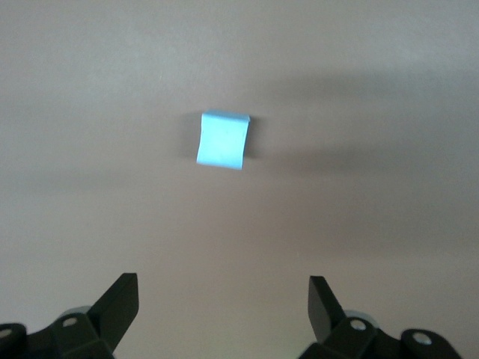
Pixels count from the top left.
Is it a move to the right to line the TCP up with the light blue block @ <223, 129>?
No.
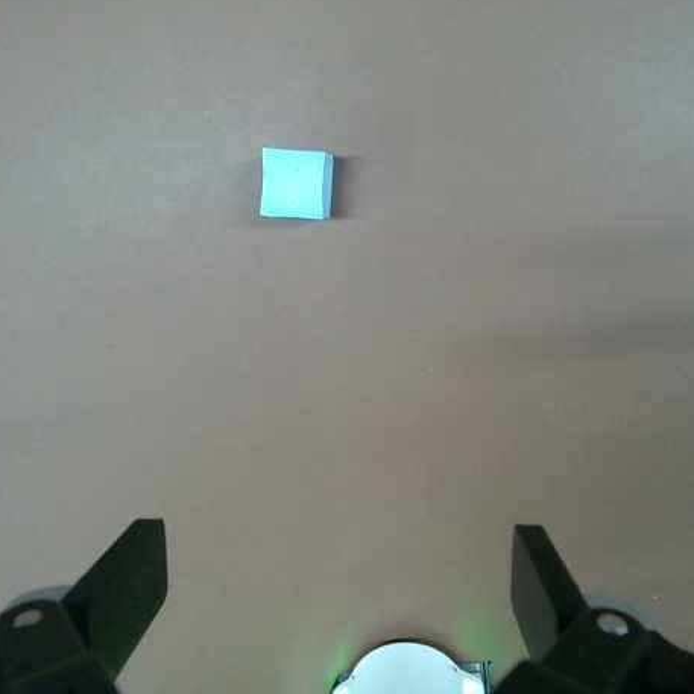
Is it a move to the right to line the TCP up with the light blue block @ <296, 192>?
No.
